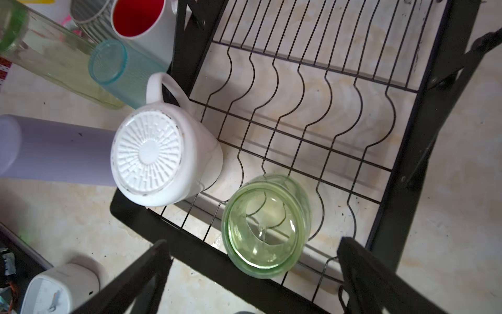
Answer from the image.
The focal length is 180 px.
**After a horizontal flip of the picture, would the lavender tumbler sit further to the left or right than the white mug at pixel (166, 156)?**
Right

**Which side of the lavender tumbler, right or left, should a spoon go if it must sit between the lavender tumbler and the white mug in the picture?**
Right

